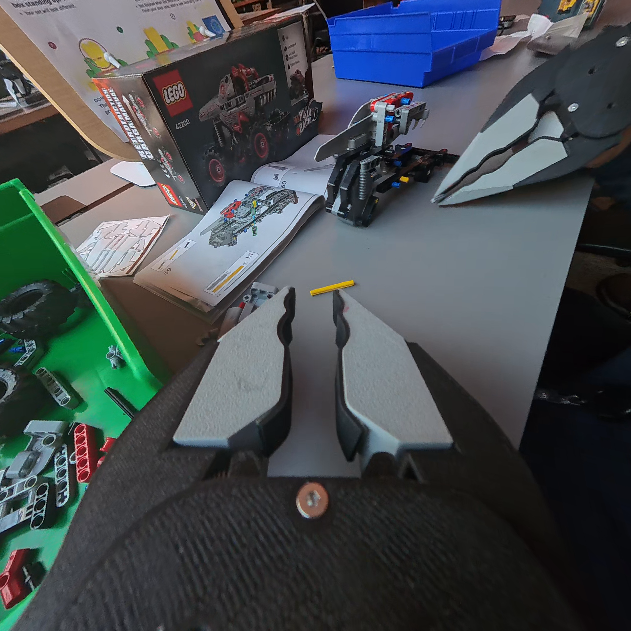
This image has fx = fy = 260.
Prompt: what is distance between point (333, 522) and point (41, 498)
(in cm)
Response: 20

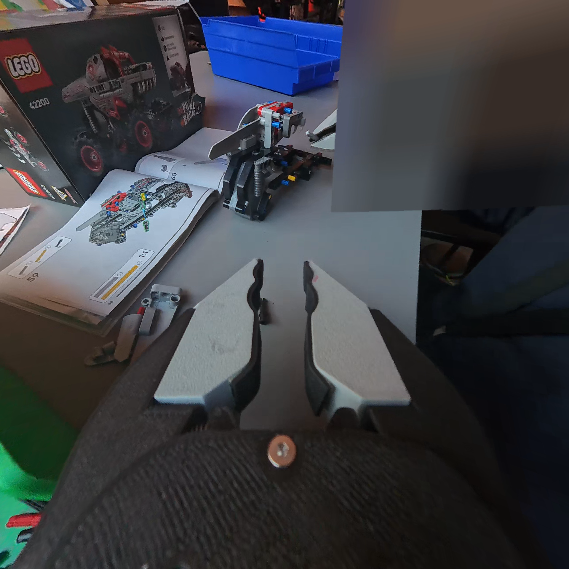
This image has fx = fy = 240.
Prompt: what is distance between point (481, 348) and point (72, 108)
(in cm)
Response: 46

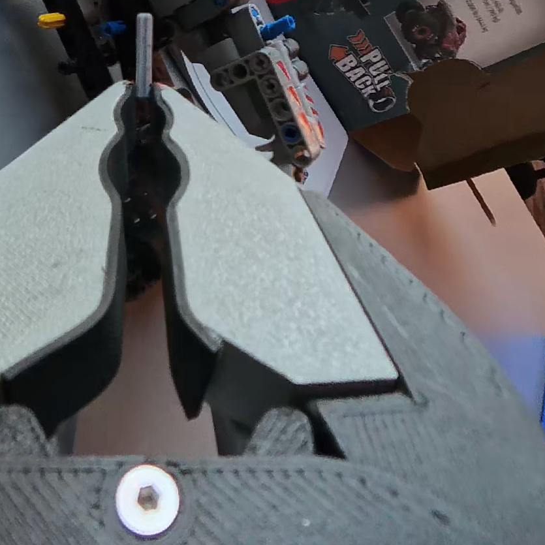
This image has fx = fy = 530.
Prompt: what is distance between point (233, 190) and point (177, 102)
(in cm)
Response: 3

